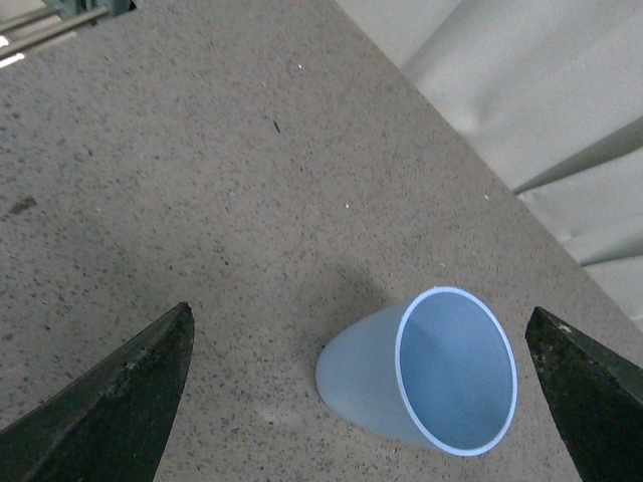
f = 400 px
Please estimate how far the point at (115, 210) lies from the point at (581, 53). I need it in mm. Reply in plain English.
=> The Euclidean distance from the point at (115, 210) to the point at (581, 53) measures 382 mm.
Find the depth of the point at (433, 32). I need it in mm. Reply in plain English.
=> The range from the camera to the point at (433, 32) is 390 mm.
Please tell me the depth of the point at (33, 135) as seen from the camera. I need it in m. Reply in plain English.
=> The range from the camera to the point at (33, 135) is 0.233 m.
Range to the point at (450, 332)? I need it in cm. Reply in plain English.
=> The z-distance from the camera to the point at (450, 332) is 23.5 cm.
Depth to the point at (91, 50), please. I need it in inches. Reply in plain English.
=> The z-distance from the camera to the point at (91, 50) is 10.6 in.
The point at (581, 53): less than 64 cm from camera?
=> Yep
